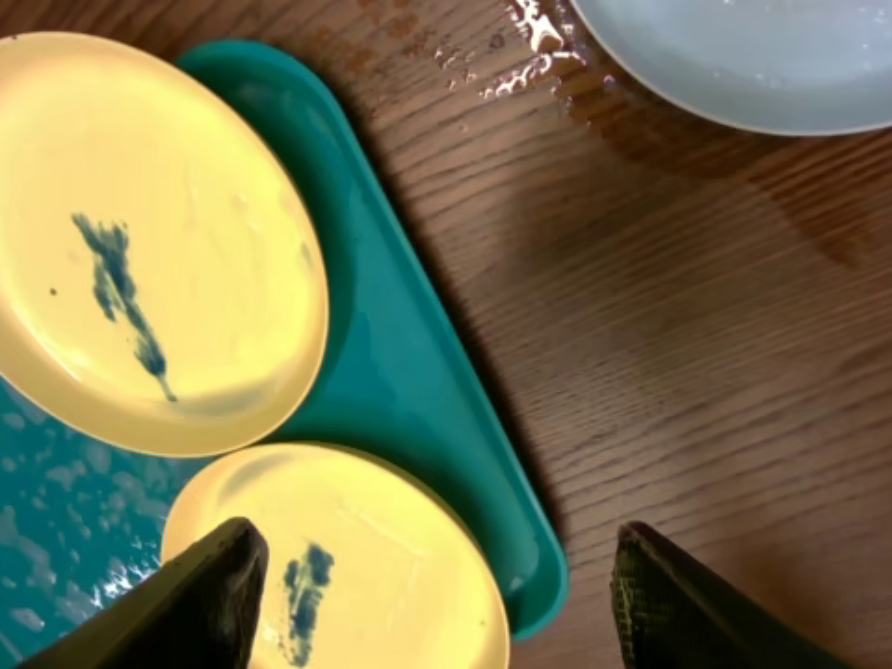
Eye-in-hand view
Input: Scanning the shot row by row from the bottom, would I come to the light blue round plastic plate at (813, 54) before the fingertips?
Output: No.
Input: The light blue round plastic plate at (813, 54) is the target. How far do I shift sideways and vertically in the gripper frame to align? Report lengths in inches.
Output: Move 5.0in right and 2.9in up.
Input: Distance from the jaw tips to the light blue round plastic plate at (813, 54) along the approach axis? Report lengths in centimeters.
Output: About 14.9cm.
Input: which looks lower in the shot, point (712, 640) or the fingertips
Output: Point (712, 640) is lower in the shot.
